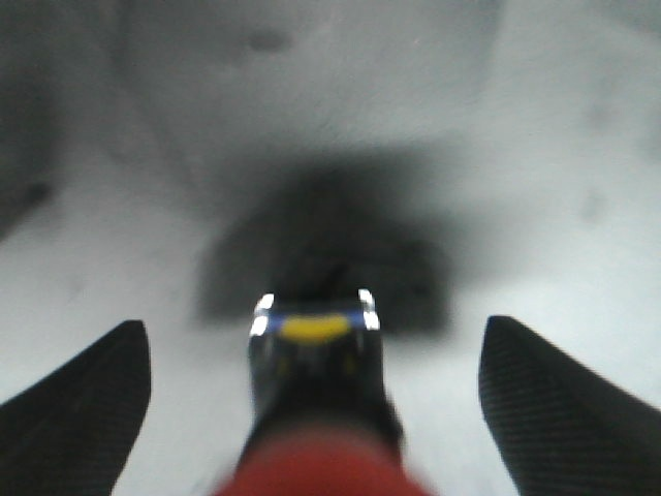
### Find the depth of the spot at x=126, y=454. [meters]
0.107 meters

### Give the depth of the spot at x=278, y=169 relative to the camera. [meters]
0.137 meters

### distance camera the spot at x=107, y=296
[meters]
0.142 meters

### quick q: the spot at x=360, y=18 under 0.2 meters from the cam? Yes or no?
yes

### What is the depth value of the spot at x=288, y=75, in meters?
0.133 meters

### I'd like to know the distance between the spot at x=107, y=296 and the spot at x=288, y=75. [meters]
0.078 meters

